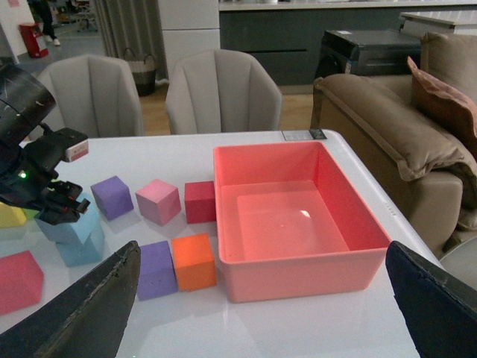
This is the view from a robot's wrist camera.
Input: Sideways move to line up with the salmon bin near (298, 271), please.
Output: 0.073 metres to the right
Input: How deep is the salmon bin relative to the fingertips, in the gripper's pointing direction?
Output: 0.214 metres
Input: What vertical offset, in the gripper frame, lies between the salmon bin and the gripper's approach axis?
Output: 0.239 metres down
